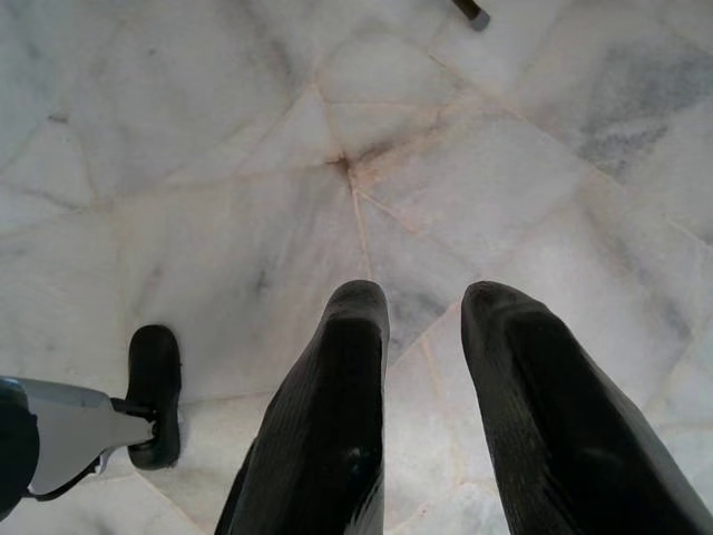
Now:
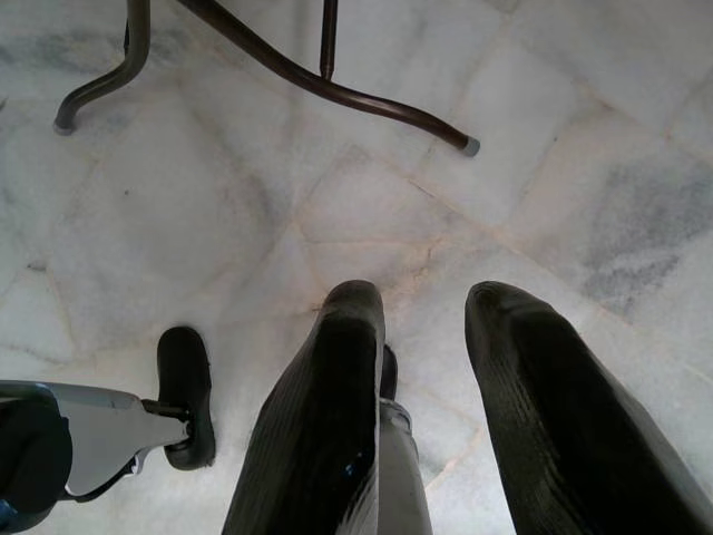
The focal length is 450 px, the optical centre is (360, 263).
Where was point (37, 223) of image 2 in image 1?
[61, 77]
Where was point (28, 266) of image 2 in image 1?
[49, 117]
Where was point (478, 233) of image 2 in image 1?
[485, 99]
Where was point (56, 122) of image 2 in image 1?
out of view
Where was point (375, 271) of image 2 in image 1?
[388, 129]
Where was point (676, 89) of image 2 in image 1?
out of view
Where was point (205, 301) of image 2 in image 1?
[224, 153]
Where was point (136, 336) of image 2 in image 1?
[155, 183]
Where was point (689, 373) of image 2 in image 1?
[674, 229]
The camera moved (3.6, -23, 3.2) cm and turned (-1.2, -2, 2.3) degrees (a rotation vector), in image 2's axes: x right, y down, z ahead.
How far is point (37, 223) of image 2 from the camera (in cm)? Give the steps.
In image 1: (61, 77)
Lens distortion: small
Corrected for the turn = (61, 77) rotated by (1.2, 2, -2.3) degrees = (73, 82)
Parallax in y = 82 - 223 = -141 px
Pixels from centre = 82 - 263 = -181 px
Depth = (focal length * move down - pixels from centre * move ahead) / parallax = (450 * (-23) - (-181) * 3.2) / (-141) = (-10350 - (-579.2)) / (-141) = -9770.8 / (-141) = 69.3 cm
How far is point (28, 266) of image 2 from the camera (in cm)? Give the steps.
In image 1: (49, 117)
Lens distortion: small
Corrected for the turn = (49, 117) rotated by (1.2, 2, -2.3) degrees = (64, 122)
Parallax in y = 122 - 266 = -144 px
Pixels from centre = 122 - 263 = -141 px
Depth = (focal length * move down - pixels from centre * move ahead) / parallax = (450 * (-23) - (-141) * 3.2) / (-144) = (-10350 - (-451.2)) / (-144) = -9898.8 / (-144) = 68.7 cm
